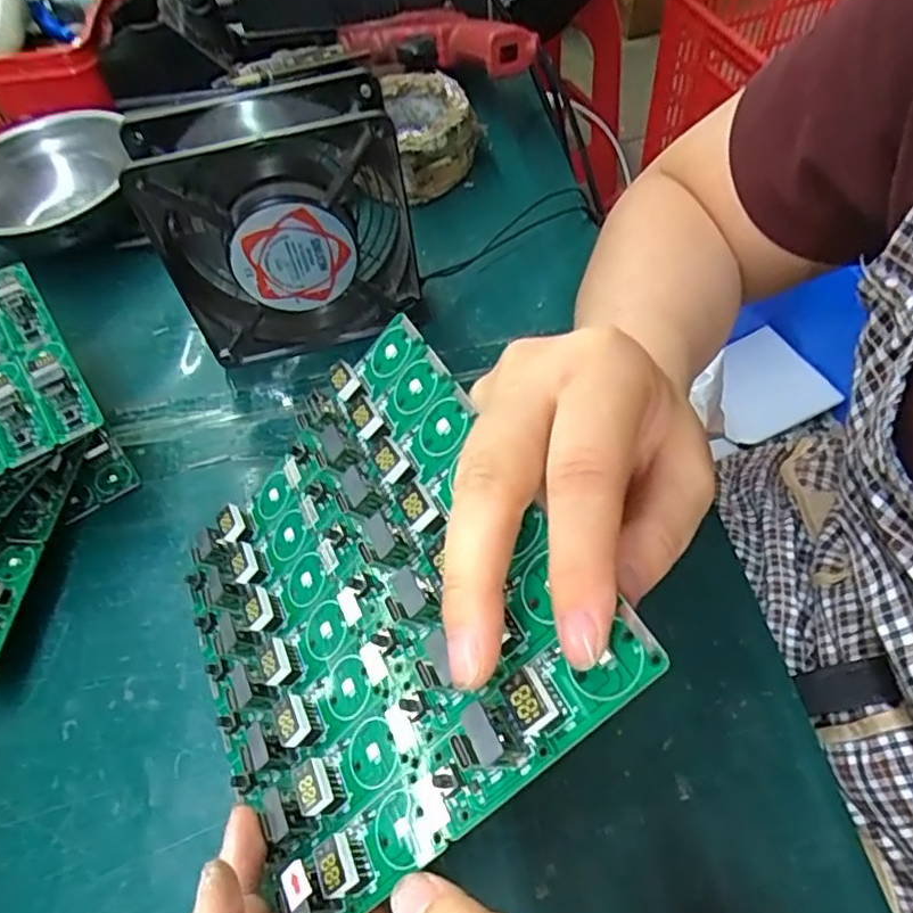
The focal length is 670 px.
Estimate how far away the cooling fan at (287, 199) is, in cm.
34.0
